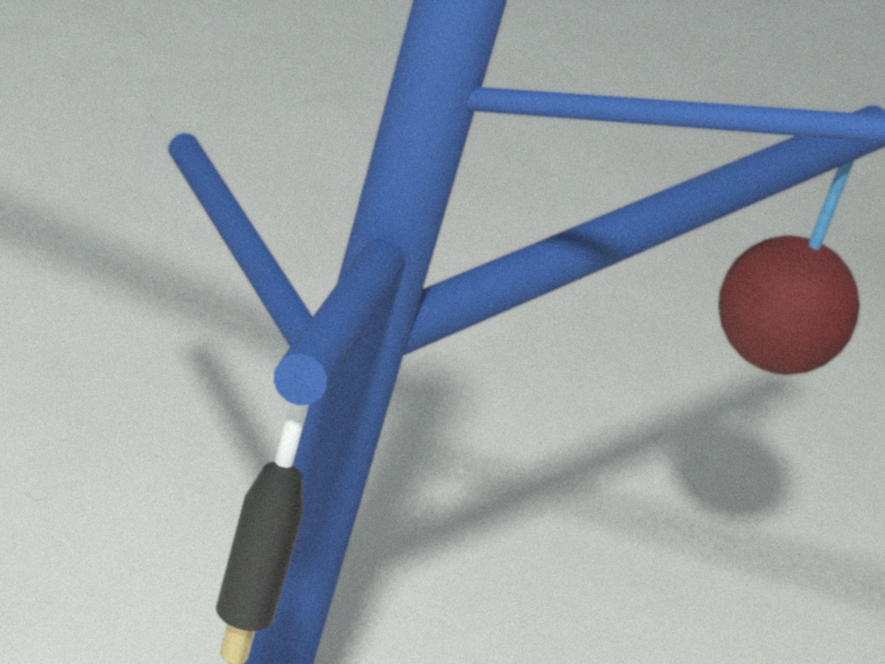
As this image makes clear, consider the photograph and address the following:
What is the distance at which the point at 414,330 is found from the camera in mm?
450

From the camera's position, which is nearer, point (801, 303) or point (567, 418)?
point (801, 303)

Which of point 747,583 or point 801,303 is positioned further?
point 747,583

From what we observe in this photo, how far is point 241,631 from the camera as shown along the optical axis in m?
0.379

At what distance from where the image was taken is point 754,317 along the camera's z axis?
1.841ft

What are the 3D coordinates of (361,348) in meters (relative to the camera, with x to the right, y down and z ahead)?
(-0.018, 0.004, 0.439)

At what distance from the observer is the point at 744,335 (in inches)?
22.27

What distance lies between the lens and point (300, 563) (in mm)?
465

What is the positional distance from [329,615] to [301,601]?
0.181 m

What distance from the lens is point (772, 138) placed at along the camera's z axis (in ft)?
3.833

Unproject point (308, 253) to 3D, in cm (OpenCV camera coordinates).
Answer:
(-5.8, -3.4, 87.6)

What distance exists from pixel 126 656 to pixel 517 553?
16.2 cm

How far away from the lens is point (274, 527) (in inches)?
14.35

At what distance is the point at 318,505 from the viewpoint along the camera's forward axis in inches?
18.01

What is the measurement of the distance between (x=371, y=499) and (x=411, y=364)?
0.107 m

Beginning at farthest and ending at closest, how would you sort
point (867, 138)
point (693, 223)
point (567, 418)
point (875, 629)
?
point (567, 418)
point (875, 629)
point (693, 223)
point (867, 138)

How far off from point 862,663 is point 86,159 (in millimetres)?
410
